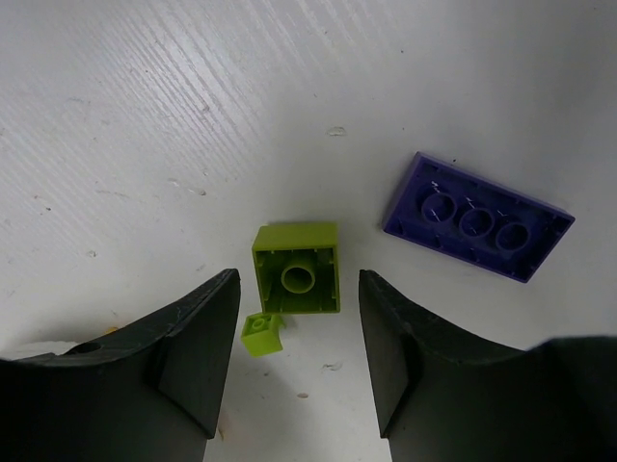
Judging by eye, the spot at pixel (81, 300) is 185 millimeters from the camera.
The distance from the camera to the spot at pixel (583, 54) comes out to 124 millimeters.
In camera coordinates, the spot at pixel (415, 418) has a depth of 71 millimeters.
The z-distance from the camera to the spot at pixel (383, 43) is 126 millimeters.
